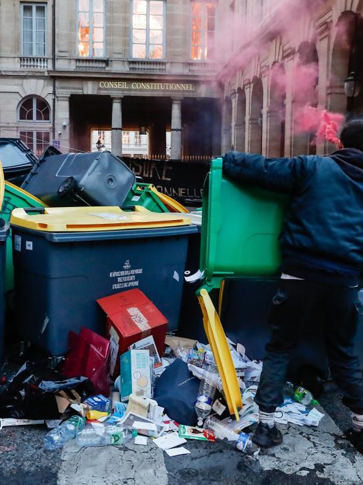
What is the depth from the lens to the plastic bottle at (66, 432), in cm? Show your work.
Opposite edges: (44, 448), (84, 418)
Physical size across the view ≈ 29.2 cm
Size in the image = √((84 − 44)² + (448 − 418)²) = 50 px
Focal length ≈ 490 px
Depth = focal length × physical size ÷ size in the image = 490 × 29.2 ÷ 50 = 286.2 cm
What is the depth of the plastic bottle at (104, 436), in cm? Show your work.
Opposite edges: (76, 435), (132, 435)
Physical size across the view ≈ 32.4 cm
Size in the image = 132 − 76 = 56 px
Depth = focal length × physical size ÷ size in the image = 490 × 32.4 ÷ 56 = 283.5 cm
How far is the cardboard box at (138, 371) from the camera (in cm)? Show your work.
Opposite edges: (136, 349), (136, 395)
Physical size across the view ≈ 30.0 cm
Size in the image = 395 − 349 = 46 px
Depth = focal length × physical size ÷ size in the image = 490 × 30.0 ÷ 46 = 319.6 cm
